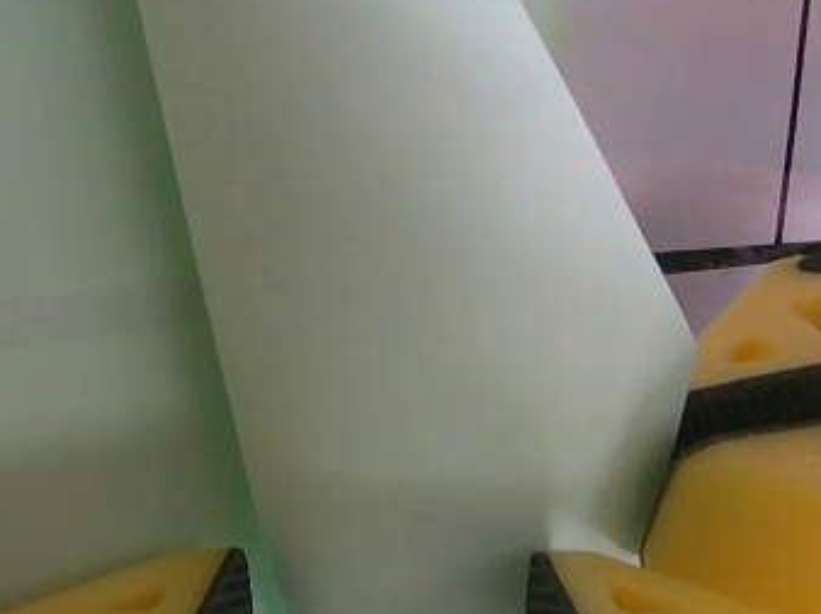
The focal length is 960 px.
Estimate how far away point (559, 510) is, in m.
0.09
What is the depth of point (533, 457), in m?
0.09
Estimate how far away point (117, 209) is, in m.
0.09
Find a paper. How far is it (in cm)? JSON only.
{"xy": [453, 333], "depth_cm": 8.4}
